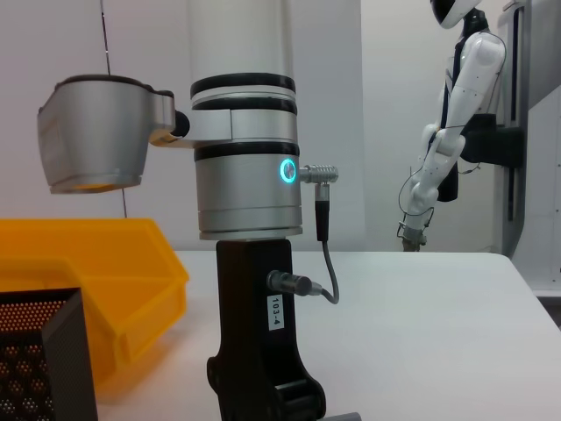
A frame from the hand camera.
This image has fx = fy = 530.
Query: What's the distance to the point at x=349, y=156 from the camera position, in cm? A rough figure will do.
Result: 82
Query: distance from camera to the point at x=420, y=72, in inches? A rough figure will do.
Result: 93
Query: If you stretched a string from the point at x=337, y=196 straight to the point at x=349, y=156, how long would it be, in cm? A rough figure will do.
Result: 6
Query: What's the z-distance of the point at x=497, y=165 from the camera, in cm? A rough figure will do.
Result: 202
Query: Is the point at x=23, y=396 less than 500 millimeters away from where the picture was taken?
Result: yes
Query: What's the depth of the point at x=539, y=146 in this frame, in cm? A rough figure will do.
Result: 190
